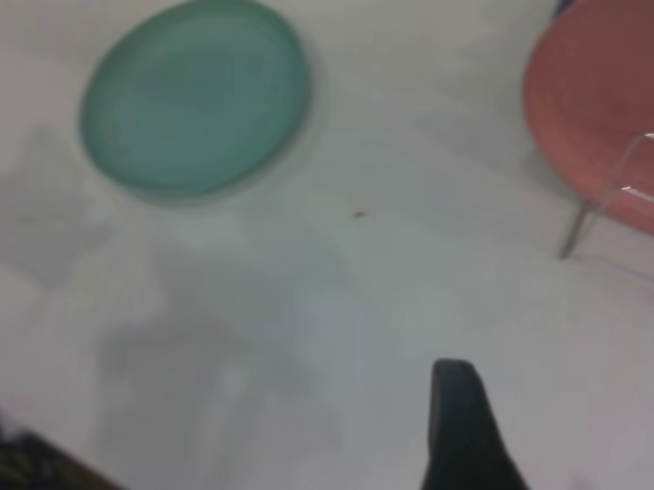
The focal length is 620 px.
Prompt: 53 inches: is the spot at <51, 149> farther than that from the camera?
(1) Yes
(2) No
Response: (2)

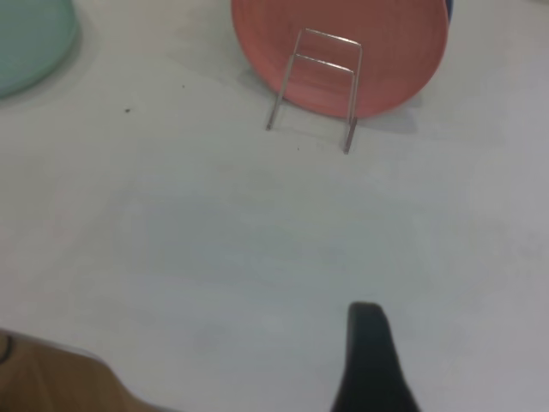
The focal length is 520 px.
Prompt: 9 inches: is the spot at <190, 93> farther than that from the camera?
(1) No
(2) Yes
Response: (2)

